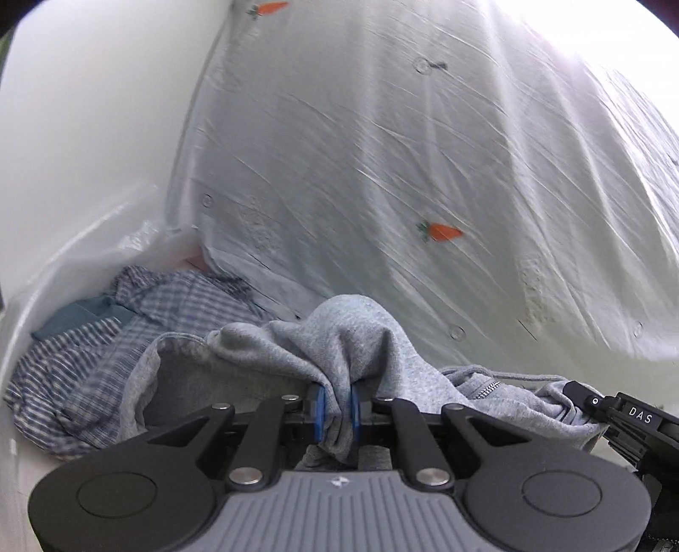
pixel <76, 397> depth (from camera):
21.5 cm
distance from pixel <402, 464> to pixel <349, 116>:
49.1 cm
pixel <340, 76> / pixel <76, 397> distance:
54.9 cm
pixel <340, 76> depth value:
39.9 cm
